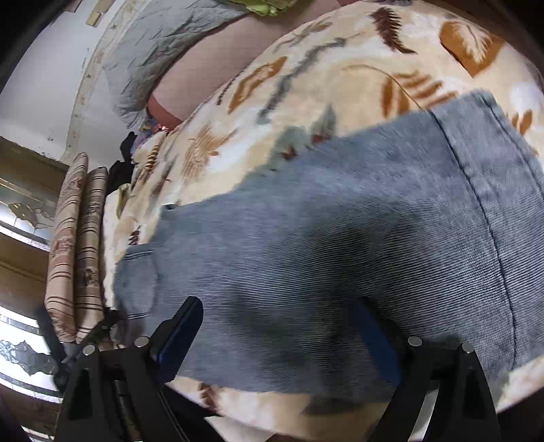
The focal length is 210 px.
* **sensor-to-spot at column 352, row 221 distance:** 4.9 inches
* **distance from the pants at column 340, row 221 to the blanket at column 306, row 85:** 7.6 inches
* **farther from camera (the spot at column 175, row 177 vs the spot at column 426, row 245):** the spot at column 175, row 177
* **nearer item, the blanket at column 306, row 85 vs the pants at column 340, row 221:** the pants
* **the spot at column 266, row 152 observed depth:** 8.6 inches
